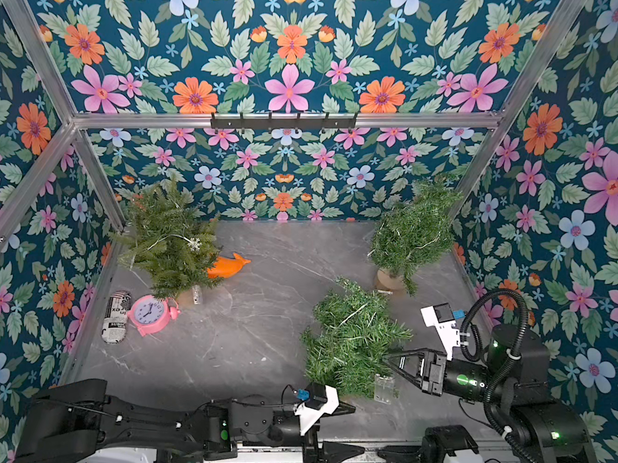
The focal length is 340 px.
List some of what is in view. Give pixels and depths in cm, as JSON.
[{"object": "black hook rail", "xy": [215, 123], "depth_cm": 93.4}, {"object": "orange plush toy", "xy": [224, 267], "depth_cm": 106.0}]
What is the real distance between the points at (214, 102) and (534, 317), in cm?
101.1
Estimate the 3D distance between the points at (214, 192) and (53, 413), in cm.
83.1
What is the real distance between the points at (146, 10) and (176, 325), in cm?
77.7
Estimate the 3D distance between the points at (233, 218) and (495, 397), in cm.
94.4
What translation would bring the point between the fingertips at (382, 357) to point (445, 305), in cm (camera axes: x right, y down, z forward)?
9.3, -9.8, -3.7
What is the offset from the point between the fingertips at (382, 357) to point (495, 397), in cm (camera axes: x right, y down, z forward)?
12.7, 2.5, -10.9
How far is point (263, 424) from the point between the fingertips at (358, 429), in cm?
19.3
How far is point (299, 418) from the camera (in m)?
0.576
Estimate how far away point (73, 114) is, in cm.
93.3
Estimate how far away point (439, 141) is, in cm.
101.8
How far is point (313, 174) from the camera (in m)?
1.116
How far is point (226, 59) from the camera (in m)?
0.836
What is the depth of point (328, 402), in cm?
52.7
